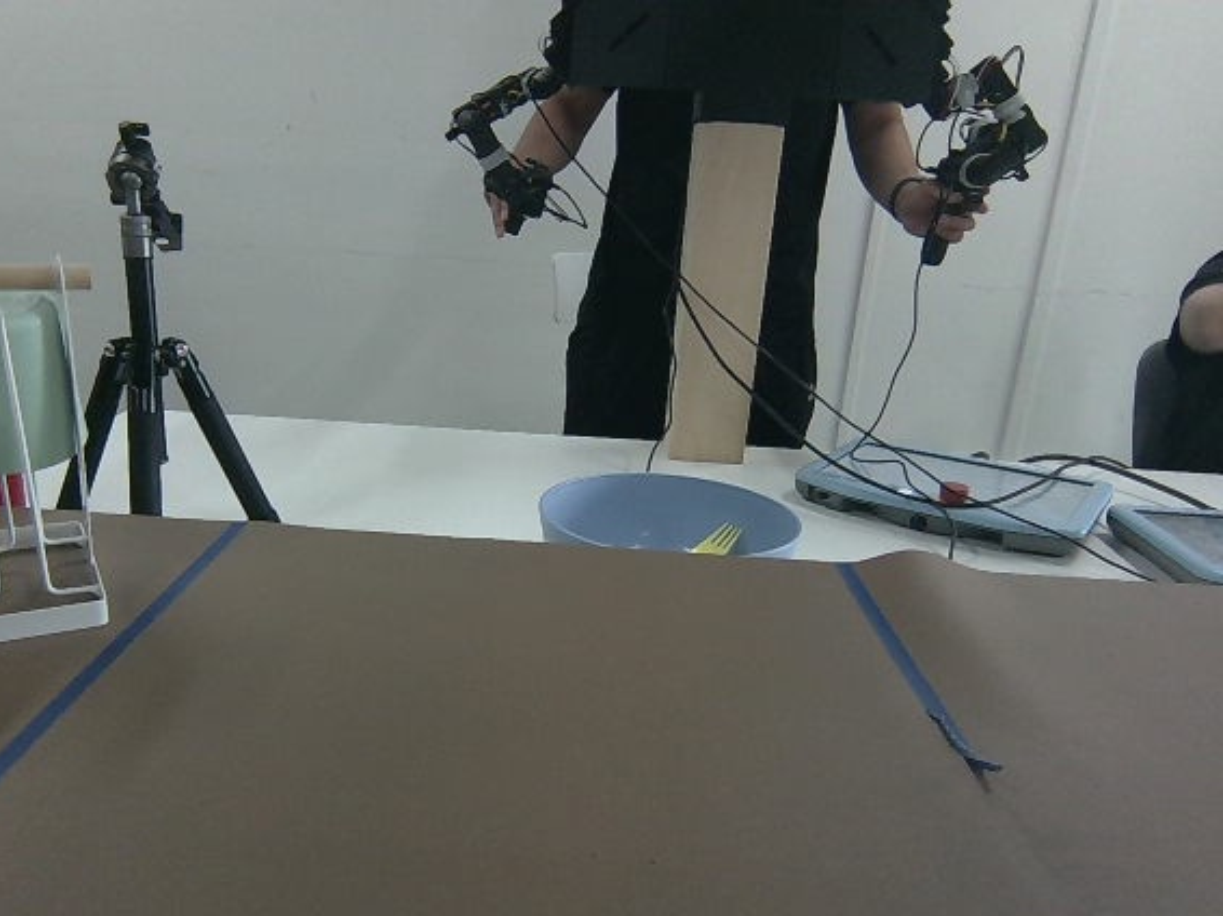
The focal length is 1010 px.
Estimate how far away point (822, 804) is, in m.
0.40
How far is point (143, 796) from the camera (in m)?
0.39
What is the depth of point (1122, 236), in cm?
237.2
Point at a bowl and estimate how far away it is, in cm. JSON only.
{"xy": [625, 508], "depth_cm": 83.0}
